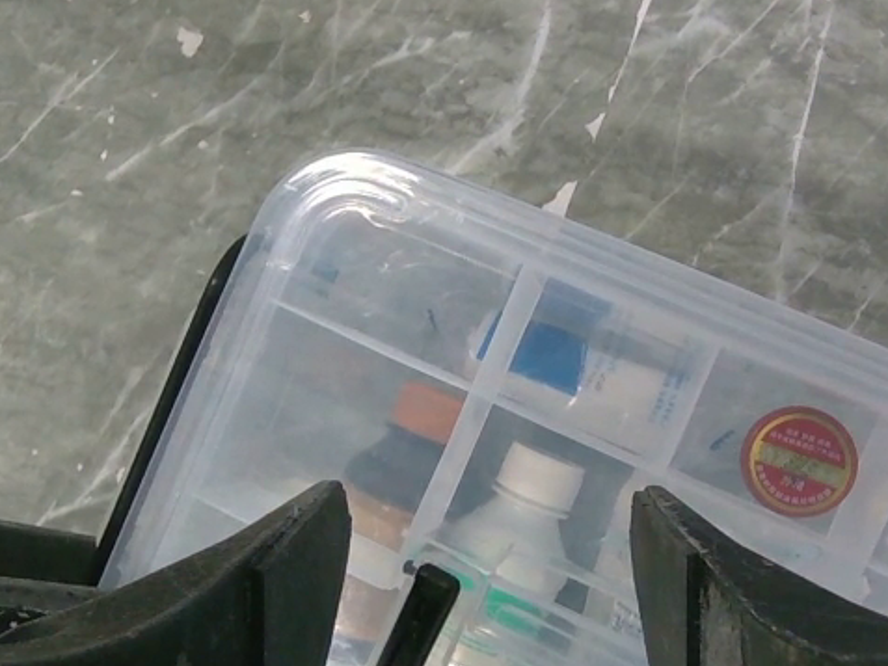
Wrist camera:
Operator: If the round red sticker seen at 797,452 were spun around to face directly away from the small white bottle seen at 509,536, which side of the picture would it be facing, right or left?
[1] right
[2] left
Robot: [1]
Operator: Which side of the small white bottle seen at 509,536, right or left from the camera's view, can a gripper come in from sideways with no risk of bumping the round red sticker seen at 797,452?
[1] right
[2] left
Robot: [2]
